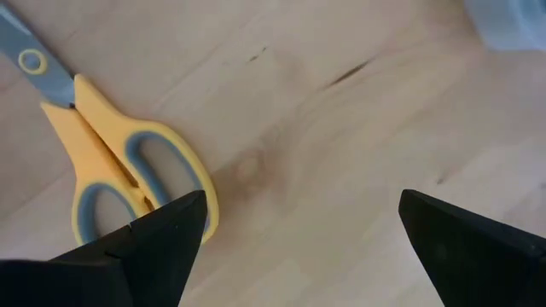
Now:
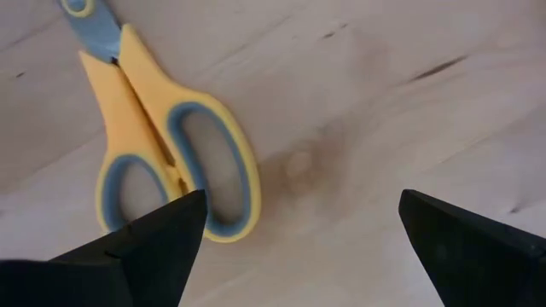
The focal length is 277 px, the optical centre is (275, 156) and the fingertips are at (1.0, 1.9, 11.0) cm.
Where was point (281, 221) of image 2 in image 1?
[240, 221]
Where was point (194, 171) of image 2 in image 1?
[156, 189]
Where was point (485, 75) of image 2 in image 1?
[392, 72]
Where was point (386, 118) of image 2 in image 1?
[314, 119]
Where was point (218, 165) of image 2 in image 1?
[176, 180]
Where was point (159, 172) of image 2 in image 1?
[125, 194]
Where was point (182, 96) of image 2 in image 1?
[135, 127]
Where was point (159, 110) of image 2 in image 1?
[117, 142]
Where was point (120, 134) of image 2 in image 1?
[87, 166]
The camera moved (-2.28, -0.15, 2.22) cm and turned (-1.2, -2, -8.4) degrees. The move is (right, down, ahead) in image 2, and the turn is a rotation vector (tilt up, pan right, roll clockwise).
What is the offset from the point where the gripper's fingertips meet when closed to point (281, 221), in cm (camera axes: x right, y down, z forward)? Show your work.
In image 1: (240, 221)
Lens distortion: small
Without the rotation = (240, 221) rotated by (1.2, 2, 8.4) degrees = (241, 210)
Disparity in x = 241 − 281 = -40 px
Pixels from centre = 241 − 275 = -34 px
Depth = (focal length × move right − pixels from centre × move ahead) ÷ disparity = (277 × (-2.28) − (-34) × 2.22) ÷ (-40) = (-631.56 − (-75.48)) ÷ (-40) = -556.08 ÷ (-40) = 13.9 cm
Right of the camera = (x − centre x) × depth ÷ focal length = (281 − 275) × 13.9 ÷ 277 = 0.3 cm
Down from the camera = (y − centre y) × depth ÷ focal length = (221 − 156) × 13.9 ÷ 277 = 3.3 cm
Offset = (right, down, depth) − fingertips = (0.3, 3.3, 13.9) − (1.0, 1.9, 11.0) = (-0.7, 1.4, 2.9) cm
Between the fingers? no
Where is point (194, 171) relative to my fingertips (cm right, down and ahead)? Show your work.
In image 1: (156, 189)
Lens distortion: small
Without the rotation = (156, 189) rotated by (1.2, 2, 8.4) degrees = (164, 166)
Disparity in x = 164 − 194 = -30 px
Pixels from centre = 164 − 275 = -111 px
Depth = (focal length × move right − pixels from centre × move ahead) ÷ disparity = (277 × (-2.28) − (-111) × 2.22) ÷ (-30) = (-631.56 − (-246.42)) ÷ (-30) = -385.14 ÷ (-30) = 12.8 cm
Right of the camera = (x − centre x) × depth ÷ focal length = (194 − 275) × 12.8 ÷ 277 = -3.7 cm
Down from the camera = (y − centre y) × depth ÷ focal length = (171 − 156) × 12.8 ÷ 277 = 0.7 cm
Offset = (right, down, depth) − fingertips = (-3.7, 0.7, 12.8) − (1.0, 1.9, 11.0) = (-4.7, -1.2, 1.8) cm
Between the fingers? no
